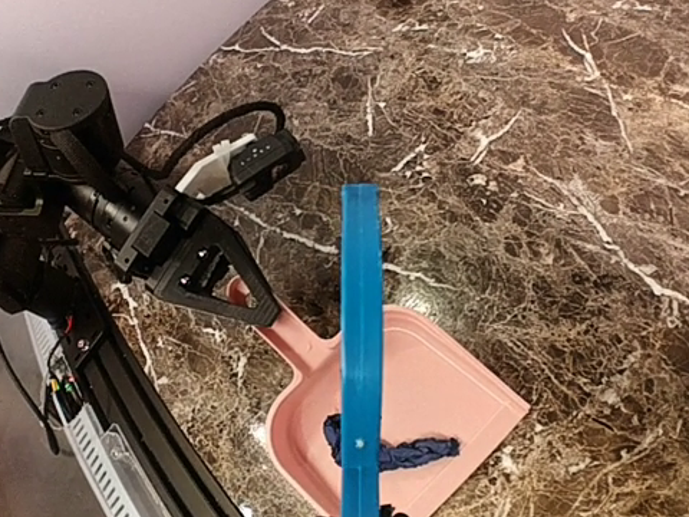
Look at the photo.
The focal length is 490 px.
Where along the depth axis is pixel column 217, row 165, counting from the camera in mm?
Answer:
332 mm
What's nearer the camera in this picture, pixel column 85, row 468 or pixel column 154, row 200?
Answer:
pixel column 154, row 200
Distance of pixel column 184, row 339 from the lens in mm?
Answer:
449 mm
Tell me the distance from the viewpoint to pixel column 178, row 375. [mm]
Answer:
431 mm
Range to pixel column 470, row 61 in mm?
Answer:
461 mm
